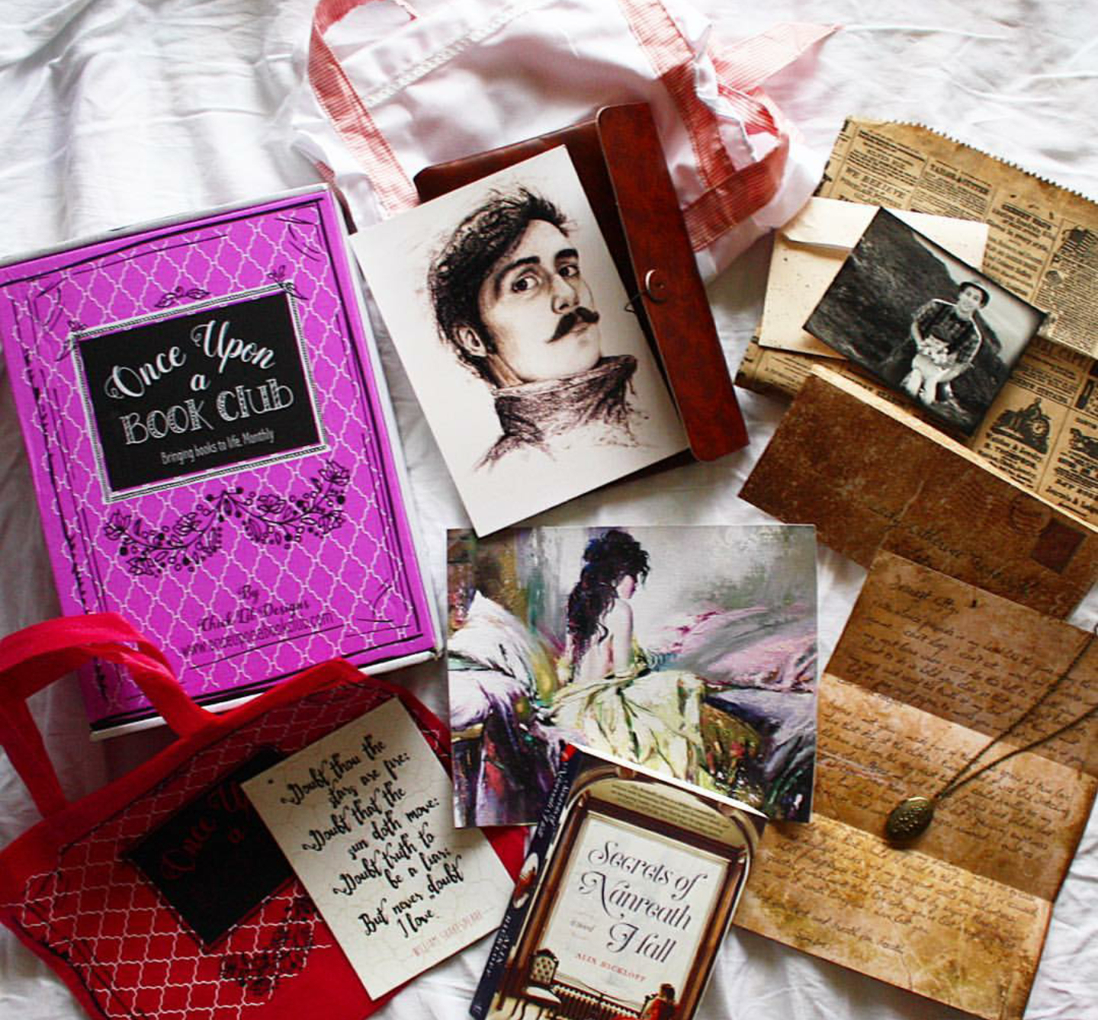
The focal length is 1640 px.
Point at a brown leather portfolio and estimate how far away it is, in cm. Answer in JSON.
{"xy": [639, 258], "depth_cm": 111.9}
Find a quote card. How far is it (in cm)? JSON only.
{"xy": [382, 847], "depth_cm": 113.1}
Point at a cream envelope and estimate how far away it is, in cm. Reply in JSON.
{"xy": [825, 258], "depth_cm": 114.8}
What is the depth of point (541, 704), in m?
1.135
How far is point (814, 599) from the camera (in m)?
1.139
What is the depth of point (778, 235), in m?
1.151
